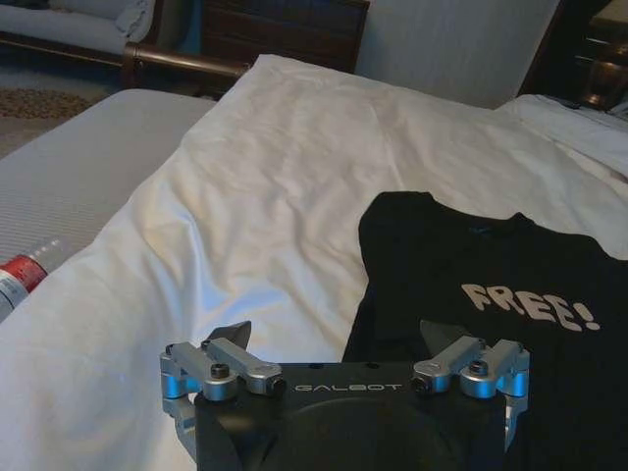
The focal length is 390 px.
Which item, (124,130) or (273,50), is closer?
(124,130)

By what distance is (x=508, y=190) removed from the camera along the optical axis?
2.545ft

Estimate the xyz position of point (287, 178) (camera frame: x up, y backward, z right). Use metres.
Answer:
(0.101, -0.625, -0.044)

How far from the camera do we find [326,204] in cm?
57.6

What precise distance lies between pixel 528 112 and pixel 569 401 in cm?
149.7

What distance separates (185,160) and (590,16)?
349.3 centimetres

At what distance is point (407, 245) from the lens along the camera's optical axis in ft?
1.630

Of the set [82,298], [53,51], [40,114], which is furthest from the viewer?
[53,51]

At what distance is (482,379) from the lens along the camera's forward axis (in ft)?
0.430

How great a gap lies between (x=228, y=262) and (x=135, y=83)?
1.385 metres

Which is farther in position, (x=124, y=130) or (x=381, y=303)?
(x=124, y=130)

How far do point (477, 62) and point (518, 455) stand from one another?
3633 millimetres

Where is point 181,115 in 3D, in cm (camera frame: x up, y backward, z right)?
(42.1, -129.1, -44.8)

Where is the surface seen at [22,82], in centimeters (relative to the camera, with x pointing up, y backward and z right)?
(105.6, -256.7, -195.4)

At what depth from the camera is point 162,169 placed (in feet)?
2.102

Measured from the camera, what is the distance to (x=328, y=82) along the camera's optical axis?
129.4cm

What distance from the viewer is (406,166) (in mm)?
768

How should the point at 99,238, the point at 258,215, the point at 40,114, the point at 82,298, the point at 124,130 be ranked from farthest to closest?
the point at 40,114 → the point at 124,130 → the point at 258,215 → the point at 99,238 → the point at 82,298

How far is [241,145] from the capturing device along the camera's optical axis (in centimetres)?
70.7

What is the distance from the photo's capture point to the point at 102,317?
0.321 m

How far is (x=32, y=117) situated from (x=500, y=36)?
11.224 ft

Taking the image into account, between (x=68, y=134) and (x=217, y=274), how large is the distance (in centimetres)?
87.5

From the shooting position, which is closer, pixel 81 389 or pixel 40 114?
pixel 81 389
